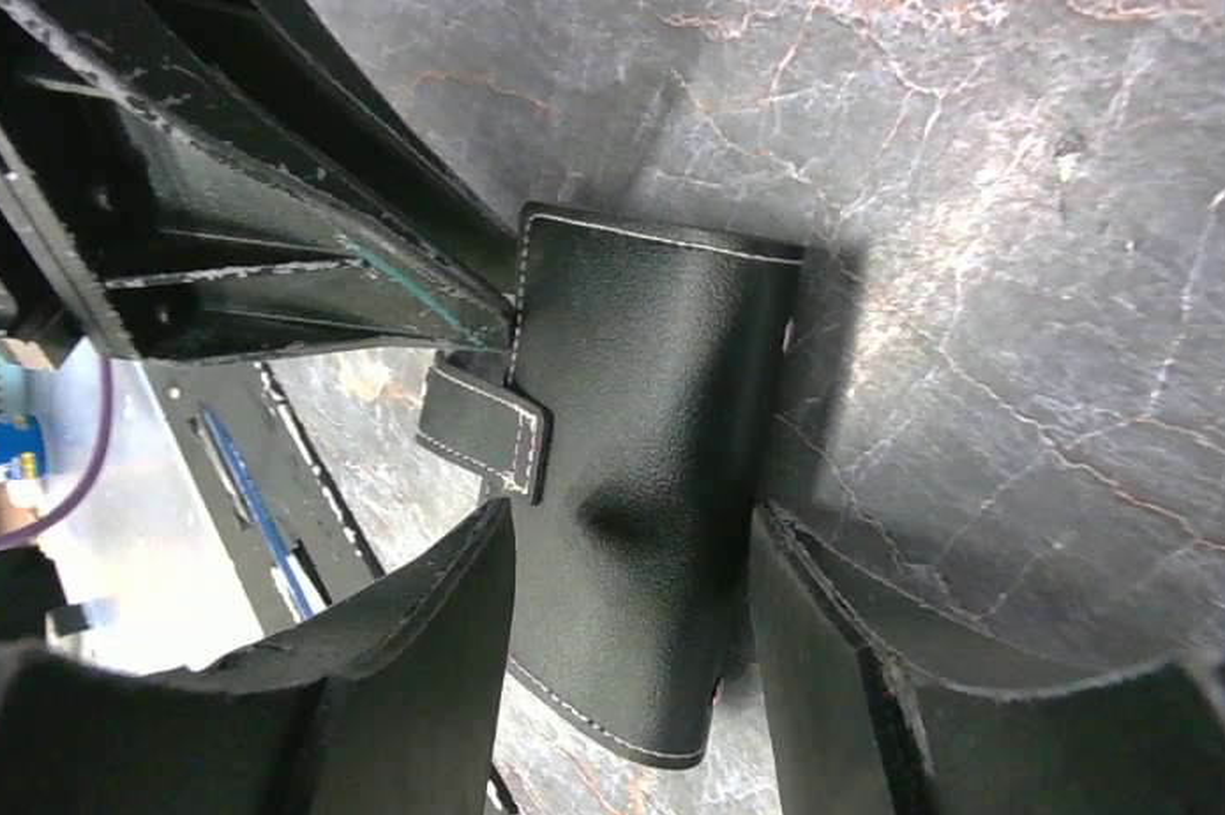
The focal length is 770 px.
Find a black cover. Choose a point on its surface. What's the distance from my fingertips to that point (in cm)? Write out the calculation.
Where the fingertips would meet: pixel (630, 512), depth ≈ 15.0 cm
Black cover: pixel (655, 300), depth ≈ 14.1 cm
Ahead = object depth - fingertip depth = 14.1 - 15.0 = -0.9 cm
Right of the fingertips ≈ 0.5 cm
Down from the fingertips ≈ -4.0 cm
Distance = sqrt(ahead^2 + right^2 + down^2) = sqrt((-0.9)^2 + 0.5^2 + (-4.0)^2) = 4.1 cm
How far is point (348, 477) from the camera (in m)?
0.282
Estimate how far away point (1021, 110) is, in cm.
11.0
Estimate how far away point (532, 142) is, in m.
0.184
